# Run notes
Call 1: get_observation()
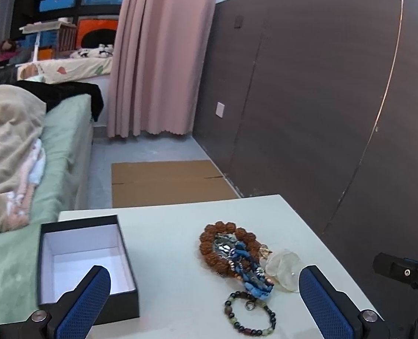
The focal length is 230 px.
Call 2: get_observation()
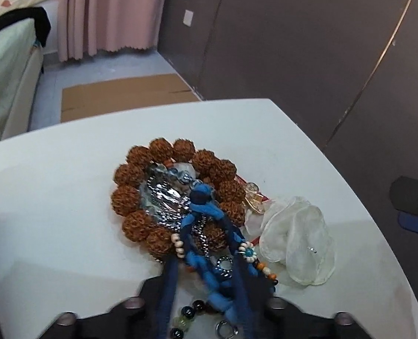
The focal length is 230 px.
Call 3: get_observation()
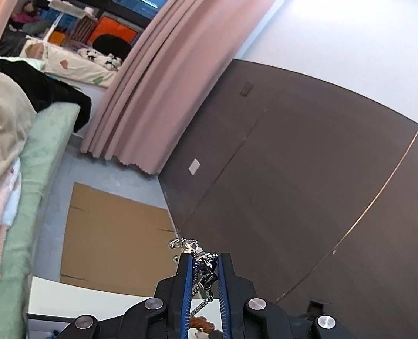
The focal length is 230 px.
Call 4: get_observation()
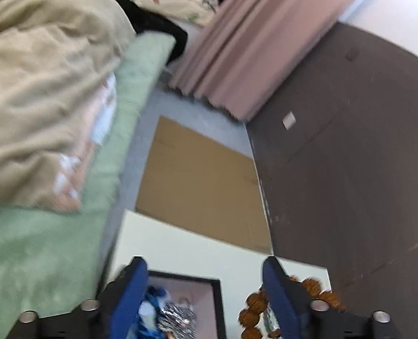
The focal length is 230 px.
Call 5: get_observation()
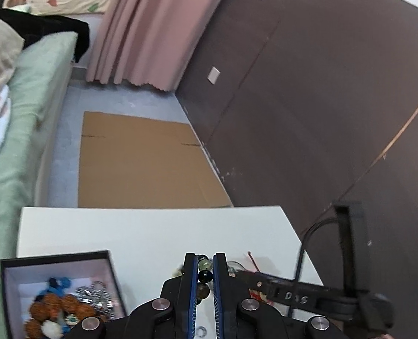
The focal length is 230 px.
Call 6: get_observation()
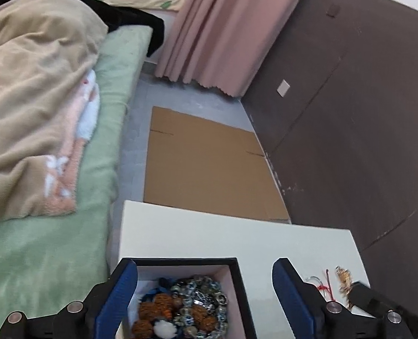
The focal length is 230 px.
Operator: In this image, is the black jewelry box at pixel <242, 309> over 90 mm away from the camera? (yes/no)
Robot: Yes
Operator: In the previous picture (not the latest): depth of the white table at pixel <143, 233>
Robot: 270 mm
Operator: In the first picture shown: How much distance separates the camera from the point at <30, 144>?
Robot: 456 mm
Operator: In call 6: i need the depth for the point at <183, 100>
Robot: 1457 mm
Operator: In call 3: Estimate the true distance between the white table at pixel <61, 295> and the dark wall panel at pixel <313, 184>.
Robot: 860 mm
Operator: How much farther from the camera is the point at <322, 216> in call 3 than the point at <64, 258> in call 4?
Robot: 541 mm
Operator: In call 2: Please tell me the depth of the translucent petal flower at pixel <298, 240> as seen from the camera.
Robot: 138 mm
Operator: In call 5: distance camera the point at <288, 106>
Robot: 860 mm
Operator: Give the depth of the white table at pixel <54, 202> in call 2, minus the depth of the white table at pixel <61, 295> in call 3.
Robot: -134 mm
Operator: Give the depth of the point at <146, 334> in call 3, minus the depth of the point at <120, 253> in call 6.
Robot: -156 mm
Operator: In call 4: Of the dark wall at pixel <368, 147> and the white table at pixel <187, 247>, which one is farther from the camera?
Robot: The dark wall
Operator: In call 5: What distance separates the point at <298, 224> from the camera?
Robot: 776 mm
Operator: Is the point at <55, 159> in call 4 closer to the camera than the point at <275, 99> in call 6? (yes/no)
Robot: Yes
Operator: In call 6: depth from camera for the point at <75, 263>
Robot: 188 mm
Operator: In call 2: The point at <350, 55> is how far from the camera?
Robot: 459 mm
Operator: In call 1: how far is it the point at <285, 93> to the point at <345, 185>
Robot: 479 mm
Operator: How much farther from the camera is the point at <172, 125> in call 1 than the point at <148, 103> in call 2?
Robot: 770 mm
